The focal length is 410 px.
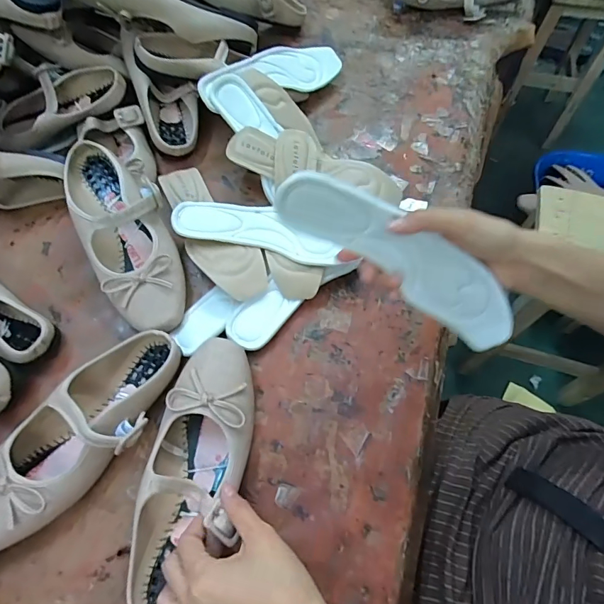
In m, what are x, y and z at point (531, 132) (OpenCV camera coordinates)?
(0.917, -0.676, 1.623)

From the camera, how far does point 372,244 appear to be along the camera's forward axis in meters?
0.345

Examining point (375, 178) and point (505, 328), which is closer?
point (505, 328)

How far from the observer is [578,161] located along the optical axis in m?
1.286

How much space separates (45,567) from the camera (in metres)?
0.360

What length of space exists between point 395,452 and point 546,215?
607 mm

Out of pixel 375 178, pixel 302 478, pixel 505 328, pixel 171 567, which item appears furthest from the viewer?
pixel 375 178

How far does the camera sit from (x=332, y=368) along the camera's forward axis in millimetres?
441

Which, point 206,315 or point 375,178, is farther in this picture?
point 375,178

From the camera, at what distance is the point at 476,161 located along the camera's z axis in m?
0.585

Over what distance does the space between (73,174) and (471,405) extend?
0.573 meters

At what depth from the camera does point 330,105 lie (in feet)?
2.053

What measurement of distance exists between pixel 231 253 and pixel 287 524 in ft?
0.953

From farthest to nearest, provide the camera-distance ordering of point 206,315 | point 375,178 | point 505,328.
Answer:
point 375,178
point 206,315
point 505,328

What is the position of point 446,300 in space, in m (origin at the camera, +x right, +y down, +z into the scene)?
(0.133, -0.002, 0.372)

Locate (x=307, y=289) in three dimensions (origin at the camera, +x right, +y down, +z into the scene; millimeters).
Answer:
(6, -14, 462)

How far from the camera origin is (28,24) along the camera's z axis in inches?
19.86

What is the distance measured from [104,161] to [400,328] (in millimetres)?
407

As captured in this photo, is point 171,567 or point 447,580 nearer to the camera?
point 171,567

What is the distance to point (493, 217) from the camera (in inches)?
12.50

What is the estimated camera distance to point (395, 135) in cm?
59.2

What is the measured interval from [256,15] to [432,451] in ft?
2.238

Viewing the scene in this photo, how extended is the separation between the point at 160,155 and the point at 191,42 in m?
0.164
